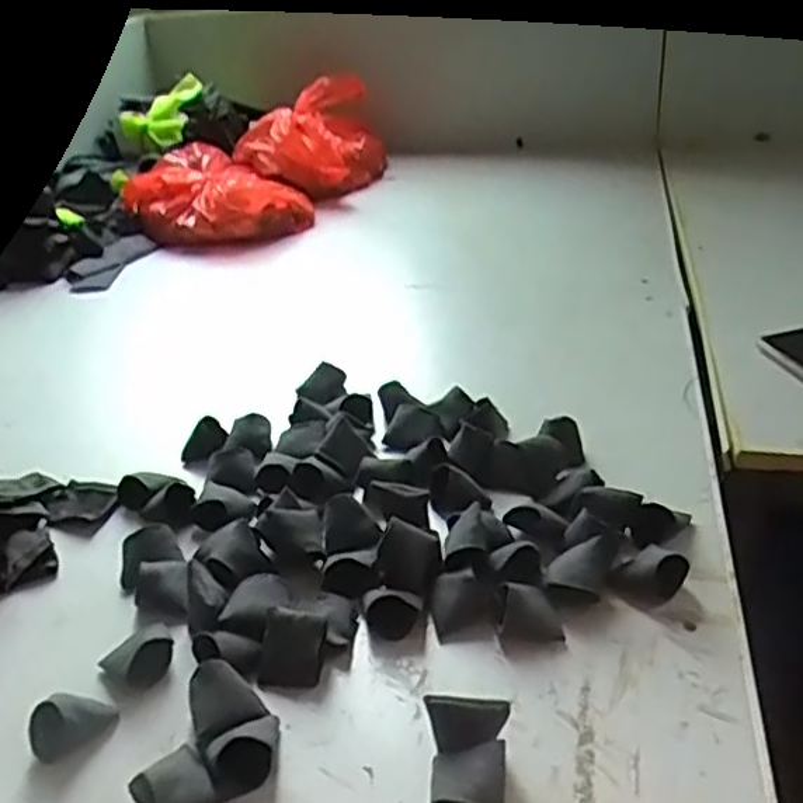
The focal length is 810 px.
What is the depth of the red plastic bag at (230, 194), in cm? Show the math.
Endpoints: (124, 209), (306, 195)
Real span: about 25.6 cm
Apparent span = sqrt((306 - 124)^2 + (209 - 195)^2) = 183 px
Distance from the camera = focal length * real span / apparent span = 810 * 25.6 / 183 = 113.3 cm
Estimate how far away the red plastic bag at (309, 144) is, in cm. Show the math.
Endpoints: (237, 162), (360, 79)
Real span: about 23.1 cm
Apparent span = sqrt((360 - 237)^2 + (162 - 79)^2) = 148 px
Distance from the camera = focal length * real span / apparent span = 810 * 23.1 / 148 = 126.4 cm
